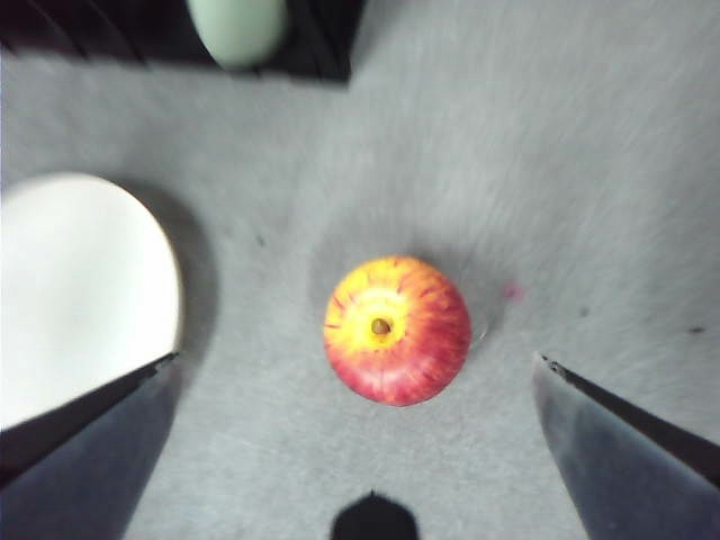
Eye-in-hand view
Q1. Estimate the left/right move needed to align the gripper with the apple located at (396, 329). In inches, please.
A1. 0.5 right

Q2. Ignoring left-right and up-down, how far ahead of the fingers along the gripper's axis is the apple located at (396, 329), in inches? Just the number.
A2. 3.5

